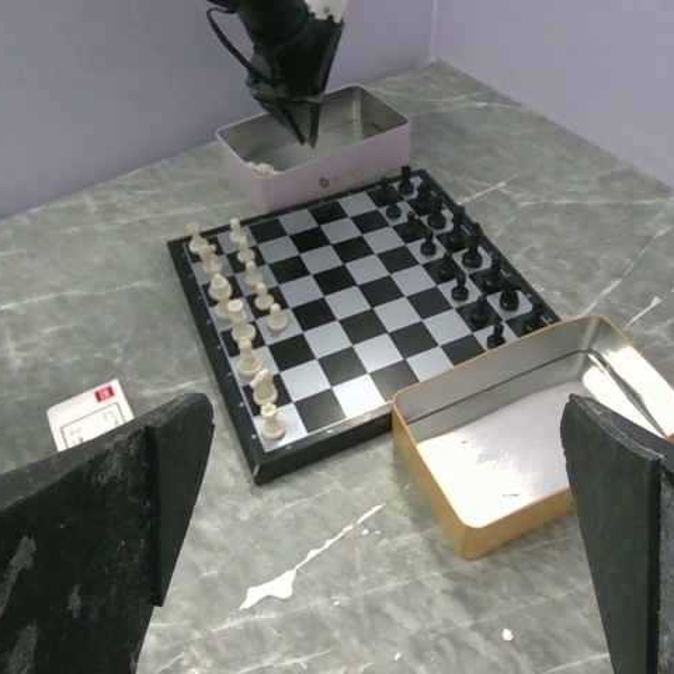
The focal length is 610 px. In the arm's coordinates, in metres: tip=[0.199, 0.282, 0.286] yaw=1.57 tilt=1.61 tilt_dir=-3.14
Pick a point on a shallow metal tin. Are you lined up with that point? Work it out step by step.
Shallow metal tin: pixel (478, 445)
Going straight down, the gripper lands: below the image
Error right in the image ≈ 0.061 m
Error up in the image ≈ 0.162 m
Image right, in the arm's axes = (cos(yaw), sin(yaw)) = (cos(1.57), sin(1.57)) = (0.001, 1.000)
Image up, in the arm's axes = (-sin(yaw), cos(yaw)) = (-1.000, 0.001)
Move = error right · image right + error up · image up = 0.061 · (0.001, 1.000) + 0.162 · (-1.000, 0.001) = (-0.162, 0.061) m
Goal = tip + move = (0.199, 0.282) + (-0.162, 0.061) = (0.037, 0.343) m
Distance to move = √((-0.162)² + 0.061²) = 0.173 m
Lined up (within 0.02 m)? 0.173 ≥ 0.02, so no
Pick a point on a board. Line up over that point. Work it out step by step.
Board: pixel (378, 330)
Going straight down, the gripper lands: below the image
Error right in the image ≈ -0.017 m
Error up in the image ≈ 0.264 m
Image right, in the arm's axes = (cos(yaw), sin(yaw)) = (cos(1.57), sin(1.57)) = (0.001, 1.000)
Image up, in the arm's axes = (-sin(yaw), cos(yaw)) = (-1.000, 0.001)
Move = error right · image right + error up · image up = -0.017 · (0.001, 1.000) + 0.264 · (-1.000, 0.001) = (-0.264, -0.017) m
Goal = tip + move = (0.199, 0.282) + (-0.264, -0.017) = (-0.065, 0.265) m
Distance to move = √((-0.264)² + (-0.017)²) = 0.265 m
Already lined up (within 0.02 m)? 0.265 ≥ 0.02, so no
